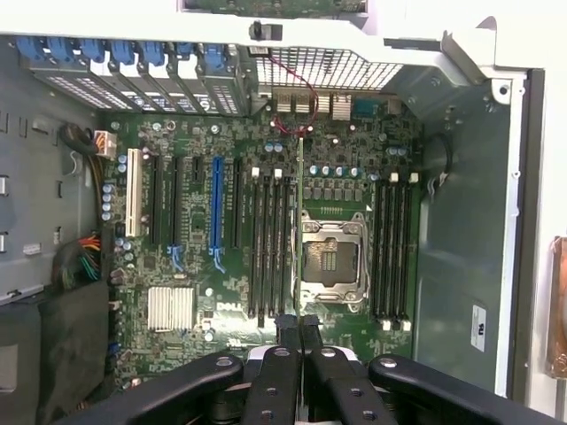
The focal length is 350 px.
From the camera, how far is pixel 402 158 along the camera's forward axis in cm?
35.9

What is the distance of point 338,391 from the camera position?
84 millimetres

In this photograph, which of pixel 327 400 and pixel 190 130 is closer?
pixel 327 400

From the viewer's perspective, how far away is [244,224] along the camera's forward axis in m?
0.357

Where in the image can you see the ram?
(299, 223)

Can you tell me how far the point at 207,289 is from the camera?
357 millimetres

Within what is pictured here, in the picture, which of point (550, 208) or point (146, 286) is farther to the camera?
point (550, 208)

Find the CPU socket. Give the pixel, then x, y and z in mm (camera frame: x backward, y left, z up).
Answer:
(333, 262), at (-357, -52, -47)

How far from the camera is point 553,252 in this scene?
382 mm

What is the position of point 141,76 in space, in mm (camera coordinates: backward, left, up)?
(-253, 104, 103)

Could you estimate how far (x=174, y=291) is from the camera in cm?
35.0

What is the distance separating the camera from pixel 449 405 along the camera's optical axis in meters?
0.083

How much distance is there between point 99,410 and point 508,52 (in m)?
0.263

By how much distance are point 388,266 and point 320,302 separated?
7.9 centimetres

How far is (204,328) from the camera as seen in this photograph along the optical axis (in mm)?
358

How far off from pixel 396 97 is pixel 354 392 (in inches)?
12.07

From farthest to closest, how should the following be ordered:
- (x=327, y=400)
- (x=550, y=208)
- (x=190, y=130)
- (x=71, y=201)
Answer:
(x=550, y=208) > (x=190, y=130) > (x=71, y=201) > (x=327, y=400)

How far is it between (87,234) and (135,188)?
2.49 inches

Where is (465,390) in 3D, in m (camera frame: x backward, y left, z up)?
(-0.087, -0.046, -0.044)
